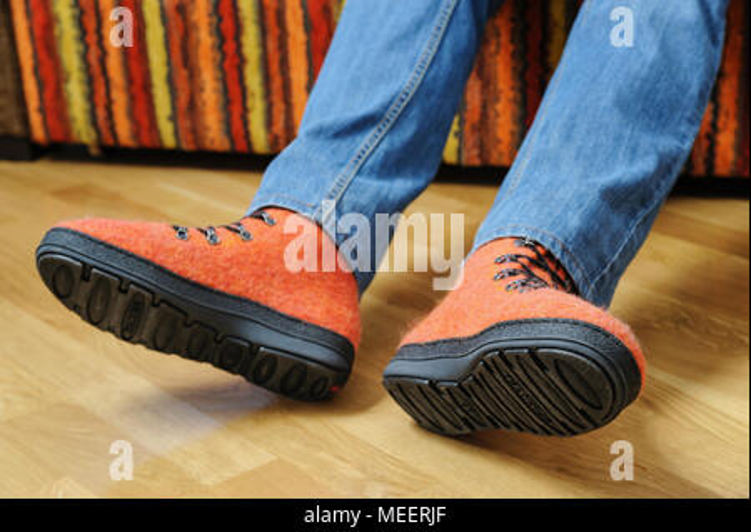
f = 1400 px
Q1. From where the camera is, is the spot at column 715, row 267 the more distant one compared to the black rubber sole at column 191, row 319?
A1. yes

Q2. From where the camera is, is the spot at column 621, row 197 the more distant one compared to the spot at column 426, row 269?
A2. no

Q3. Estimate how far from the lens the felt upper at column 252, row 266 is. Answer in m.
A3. 1.22

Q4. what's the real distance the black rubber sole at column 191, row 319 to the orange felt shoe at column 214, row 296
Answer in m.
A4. 0.03

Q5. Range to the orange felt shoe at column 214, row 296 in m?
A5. 1.18

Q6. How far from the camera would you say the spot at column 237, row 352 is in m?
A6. 1.19

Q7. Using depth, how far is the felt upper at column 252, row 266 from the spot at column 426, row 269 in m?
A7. 0.41

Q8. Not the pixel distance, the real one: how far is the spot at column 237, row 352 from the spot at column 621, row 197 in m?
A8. 0.36

